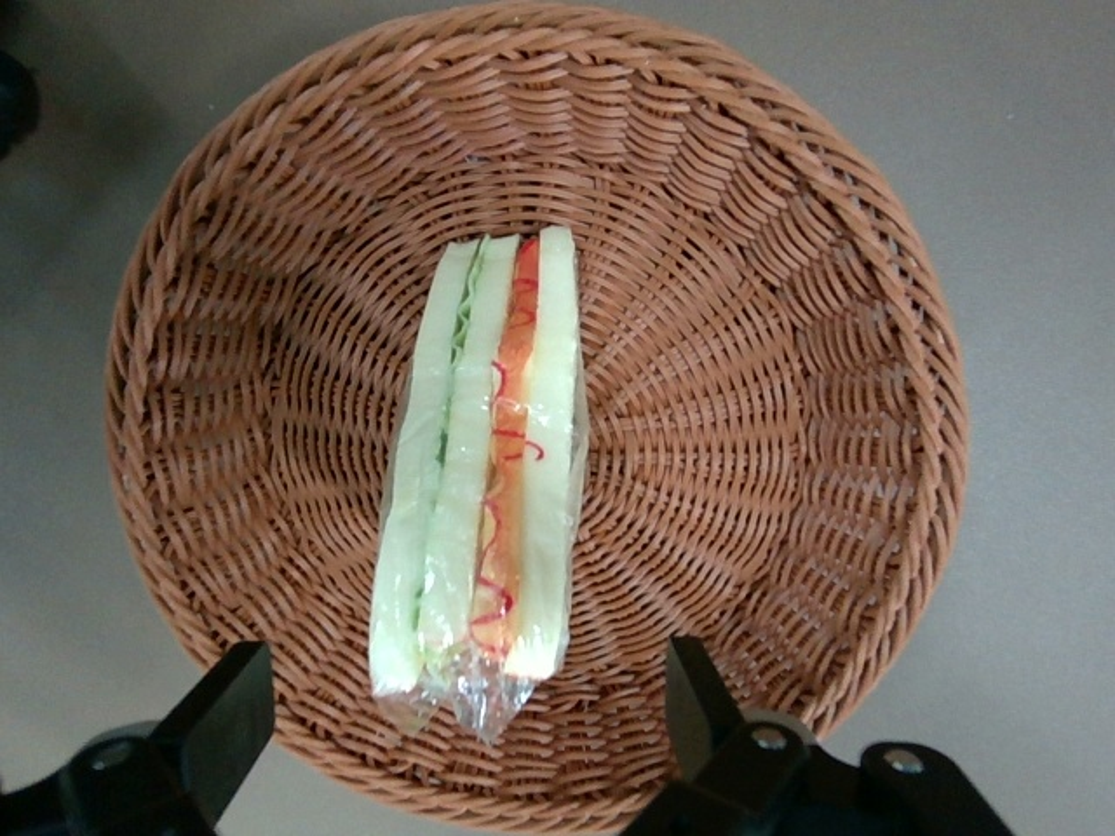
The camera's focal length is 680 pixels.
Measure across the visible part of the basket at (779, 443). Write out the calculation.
Real span ≈ 29.2 cm
Edges: (148, 586), (918, 233)
Span in the image = √((918 − 148)² + (586 − 233)²) = 847 px
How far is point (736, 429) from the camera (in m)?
0.26
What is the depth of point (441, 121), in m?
0.23
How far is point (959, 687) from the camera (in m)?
0.30
